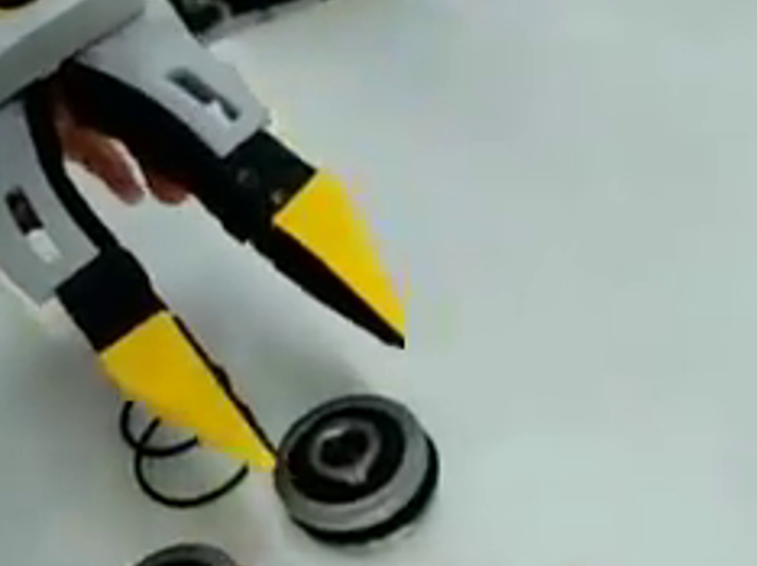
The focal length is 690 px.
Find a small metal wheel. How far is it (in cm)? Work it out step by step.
Location: (357, 470)
Endpoints: (284, 506), (426, 435)
Size in the image = √((426 - 284)² + (506 - 435)²) = 159 px
Real size ≈ 4.0 cm
Depth = focal length · real size / size in the image = 690 · 4.0 / 159 = 17.4 cm
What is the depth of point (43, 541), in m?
0.18
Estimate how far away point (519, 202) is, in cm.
27.4
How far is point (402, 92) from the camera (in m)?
0.39
